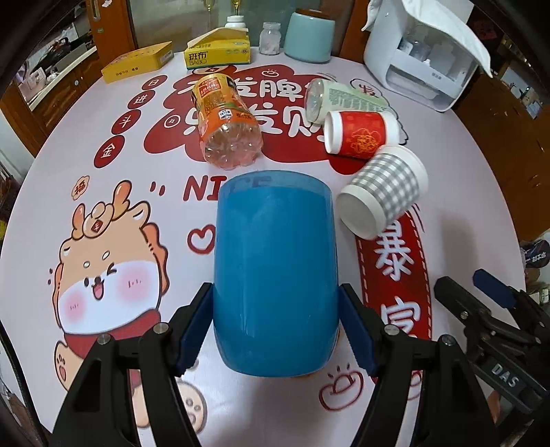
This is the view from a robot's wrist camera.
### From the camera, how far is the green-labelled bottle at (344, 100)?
21.2 cm

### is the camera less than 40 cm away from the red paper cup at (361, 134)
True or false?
True

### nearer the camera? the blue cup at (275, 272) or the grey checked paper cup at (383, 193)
The blue cup

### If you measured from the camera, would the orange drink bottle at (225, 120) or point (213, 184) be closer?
The orange drink bottle at (225, 120)

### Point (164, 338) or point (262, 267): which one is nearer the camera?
Point (164, 338)

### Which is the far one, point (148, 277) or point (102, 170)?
Point (102, 170)

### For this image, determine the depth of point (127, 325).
14.7 cm

